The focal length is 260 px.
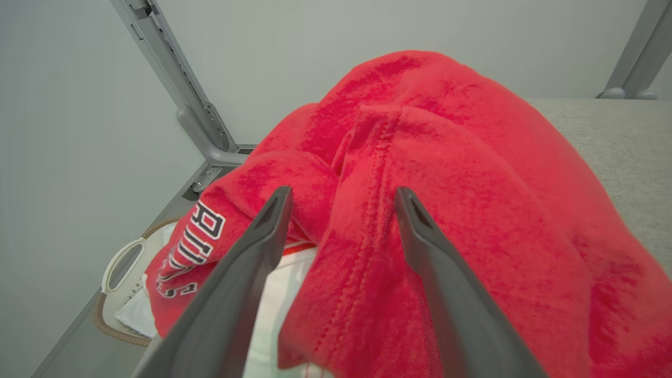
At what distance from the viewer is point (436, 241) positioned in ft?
0.248

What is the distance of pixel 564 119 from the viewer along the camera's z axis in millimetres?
236

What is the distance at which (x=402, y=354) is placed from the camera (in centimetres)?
8.2

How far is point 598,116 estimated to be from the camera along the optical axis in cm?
23.0

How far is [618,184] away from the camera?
17.3cm
